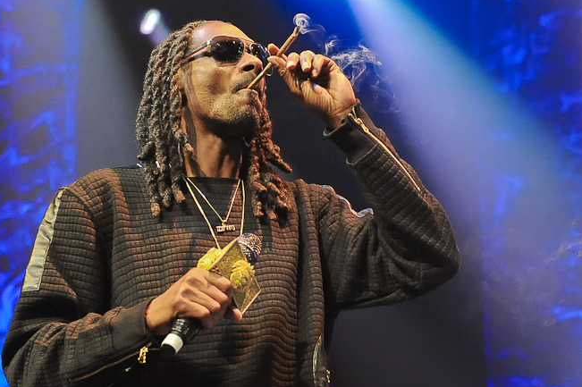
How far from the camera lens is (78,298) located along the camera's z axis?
1.81m

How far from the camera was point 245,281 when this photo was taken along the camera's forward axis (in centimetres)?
164

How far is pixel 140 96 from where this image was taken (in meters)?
3.16

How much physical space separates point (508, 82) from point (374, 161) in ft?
6.63

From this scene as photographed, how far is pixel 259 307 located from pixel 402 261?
1.43ft

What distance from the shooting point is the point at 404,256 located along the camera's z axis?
6.34 ft

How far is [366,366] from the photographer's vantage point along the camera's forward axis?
3.09m

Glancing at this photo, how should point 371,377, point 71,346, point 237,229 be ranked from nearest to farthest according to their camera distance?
point 71,346
point 237,229
point 371,377

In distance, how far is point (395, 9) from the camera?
3.59 meters

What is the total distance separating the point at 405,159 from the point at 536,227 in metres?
0.75

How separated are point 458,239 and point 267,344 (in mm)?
1816

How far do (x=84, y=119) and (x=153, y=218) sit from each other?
1.35 meters

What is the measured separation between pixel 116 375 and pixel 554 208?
2.47 metres

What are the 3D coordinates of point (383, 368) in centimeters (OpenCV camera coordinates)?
(43, 81, 310)

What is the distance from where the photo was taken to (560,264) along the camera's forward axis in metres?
3.32

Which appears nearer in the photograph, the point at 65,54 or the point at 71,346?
the point at 71,346

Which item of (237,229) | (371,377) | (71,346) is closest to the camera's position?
(71,346)

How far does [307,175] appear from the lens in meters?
3.21

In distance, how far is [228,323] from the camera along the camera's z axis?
1823mm

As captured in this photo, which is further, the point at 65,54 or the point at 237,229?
the point at 65,54

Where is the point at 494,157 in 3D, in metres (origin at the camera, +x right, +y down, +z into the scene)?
(1.08, -0.19, 3.52)

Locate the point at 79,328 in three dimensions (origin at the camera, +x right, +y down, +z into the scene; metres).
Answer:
(-0.53, 0.34, 1.65)

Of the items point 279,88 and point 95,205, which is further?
point 279,88
